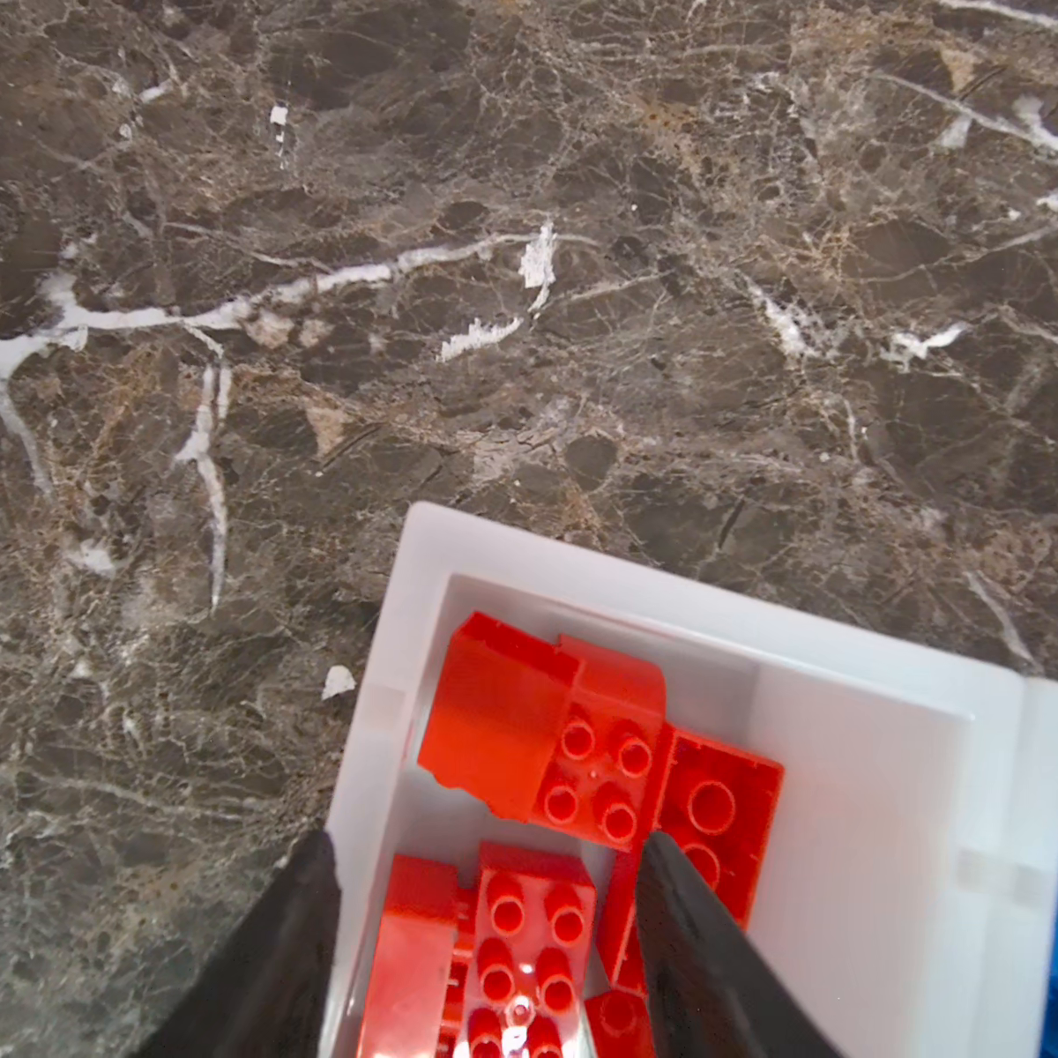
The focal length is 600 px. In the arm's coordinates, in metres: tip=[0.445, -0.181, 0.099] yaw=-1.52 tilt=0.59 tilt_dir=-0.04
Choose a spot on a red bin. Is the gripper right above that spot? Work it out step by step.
Red bin: pixel (383, 697)
Going straight down, the gripper lands at: (465, 766)
Error right in the image ≈ -0.017 m
Error up in the image ≈ 0.024 m
Image right, in the arm's axes = (cos(yaw), sin(yaw)) = (cos(-1.52), sin(-1.52)) = (0.051, -0.999)
Image up, in the arm's axes = (-sin(yaw), cos(yaw)) = (0.999, 0.051)
Move = error right × image right + error up × image up = -0.017 × (0.051, -0.999) + 0.024 × (0.999, 0.051) = (0.023, 0.018) m
New position = tip + move = (0.445, -0.181) + (0.023, 0.018) = (0.468, -0.163) m
Distance to move = √(0.023² + 0.018²) = 0.029 m
Lined up (within 0.02 m)? 0.029 ≥ 0.02, so no
